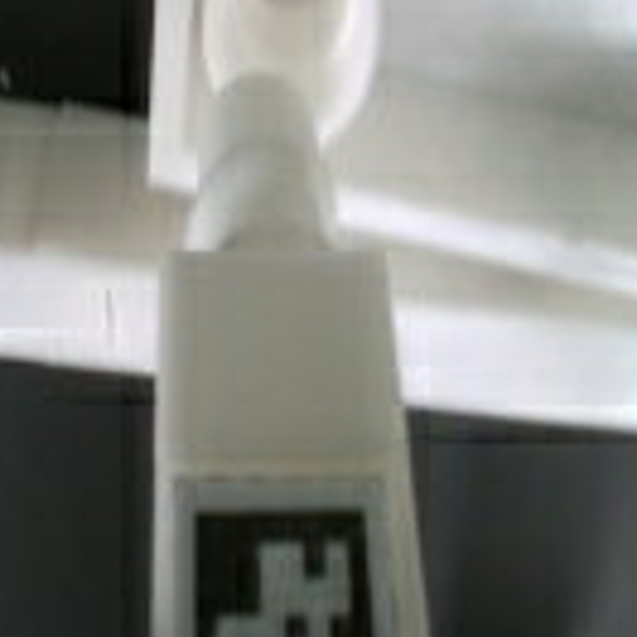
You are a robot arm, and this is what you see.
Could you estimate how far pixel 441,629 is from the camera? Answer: 291mm.
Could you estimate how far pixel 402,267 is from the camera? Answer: 172mm.
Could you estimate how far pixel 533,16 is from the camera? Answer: 175mm.
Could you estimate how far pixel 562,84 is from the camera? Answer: 184mm.
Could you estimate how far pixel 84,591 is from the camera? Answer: 274mm.
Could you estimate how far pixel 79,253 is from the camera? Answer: 165mm.
